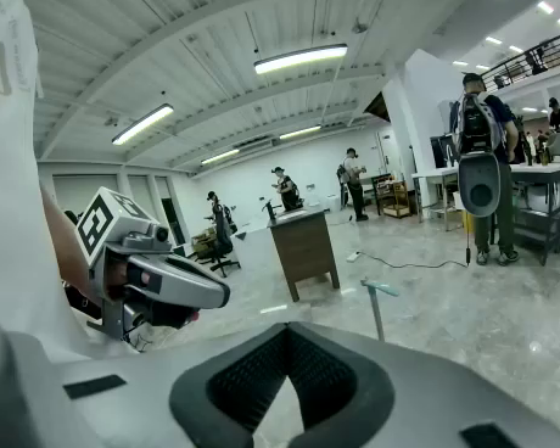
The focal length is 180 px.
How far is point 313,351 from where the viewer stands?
3.24 inches

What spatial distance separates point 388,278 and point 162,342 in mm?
2212

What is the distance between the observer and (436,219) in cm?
237.1

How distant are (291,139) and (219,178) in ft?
7.24

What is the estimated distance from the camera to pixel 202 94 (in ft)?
8.34

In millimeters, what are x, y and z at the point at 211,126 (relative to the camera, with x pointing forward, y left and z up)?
(3675, 1517, 2146)

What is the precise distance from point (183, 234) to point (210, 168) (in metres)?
2.01

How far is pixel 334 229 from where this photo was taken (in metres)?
3.63

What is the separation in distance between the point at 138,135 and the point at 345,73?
3.95 metres

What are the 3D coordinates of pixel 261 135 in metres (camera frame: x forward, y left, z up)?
(4.537, 0.505, 2.294)

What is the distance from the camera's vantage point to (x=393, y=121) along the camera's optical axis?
3.15 metres

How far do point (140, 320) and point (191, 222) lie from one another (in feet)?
17.58

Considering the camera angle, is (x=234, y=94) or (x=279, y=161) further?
(x=279, y=161)

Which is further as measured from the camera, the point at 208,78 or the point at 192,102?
the point at 192,102

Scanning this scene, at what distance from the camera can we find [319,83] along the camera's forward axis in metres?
2.77

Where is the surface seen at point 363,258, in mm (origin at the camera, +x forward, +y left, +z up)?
(2011, -977, -406)

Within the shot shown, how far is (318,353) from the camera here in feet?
0.26

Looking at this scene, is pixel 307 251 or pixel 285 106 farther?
pixel 285 106

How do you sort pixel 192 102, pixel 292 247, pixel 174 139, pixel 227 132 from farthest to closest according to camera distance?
pixel 227 132 → pixel 174 139 → pixel 192 102 → pixel 292 247

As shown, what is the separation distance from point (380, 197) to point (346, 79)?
2.48 metres

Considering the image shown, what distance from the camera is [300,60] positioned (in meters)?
1.90

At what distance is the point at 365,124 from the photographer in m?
4.53

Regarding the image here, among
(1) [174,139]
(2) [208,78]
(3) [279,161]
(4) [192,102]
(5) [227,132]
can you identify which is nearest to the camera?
(2) [208,78]
